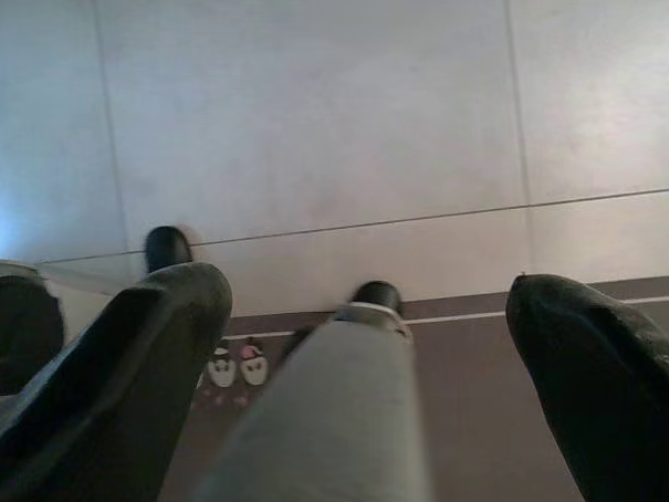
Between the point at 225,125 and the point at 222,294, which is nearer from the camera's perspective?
the point at 222,294

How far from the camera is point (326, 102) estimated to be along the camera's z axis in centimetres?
59.6

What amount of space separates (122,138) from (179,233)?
0.541 ft

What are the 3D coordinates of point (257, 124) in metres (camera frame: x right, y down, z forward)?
(-0.106, -0.173, 0.612)

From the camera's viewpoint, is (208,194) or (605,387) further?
(208,194)

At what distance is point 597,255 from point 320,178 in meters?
0.377

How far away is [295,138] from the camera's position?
1.992 feet

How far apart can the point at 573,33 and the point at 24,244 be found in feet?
2.714

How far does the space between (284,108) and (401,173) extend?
7.08 inches

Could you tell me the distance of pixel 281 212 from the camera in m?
0.623

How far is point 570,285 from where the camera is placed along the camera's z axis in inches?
3.36

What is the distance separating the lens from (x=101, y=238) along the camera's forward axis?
0.664m

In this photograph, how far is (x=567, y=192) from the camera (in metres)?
0.578

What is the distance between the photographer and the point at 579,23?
553 millimetres

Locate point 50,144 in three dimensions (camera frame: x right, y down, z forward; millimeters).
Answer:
(-423, -159, 664)

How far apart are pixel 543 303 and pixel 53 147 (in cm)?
75.5

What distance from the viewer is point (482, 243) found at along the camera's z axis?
59.6 centimetres

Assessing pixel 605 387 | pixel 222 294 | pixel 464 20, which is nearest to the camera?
pixel 605 387

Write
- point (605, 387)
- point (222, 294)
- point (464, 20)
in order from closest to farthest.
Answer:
point (605, 387) → point (222, 294) → point (464, 20)

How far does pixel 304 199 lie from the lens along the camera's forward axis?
617 millimetres

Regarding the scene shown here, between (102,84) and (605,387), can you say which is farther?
(102,84)

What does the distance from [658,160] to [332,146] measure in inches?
16.16

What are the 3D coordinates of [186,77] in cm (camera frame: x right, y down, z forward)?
(-20.5, -23.9, 61.8)
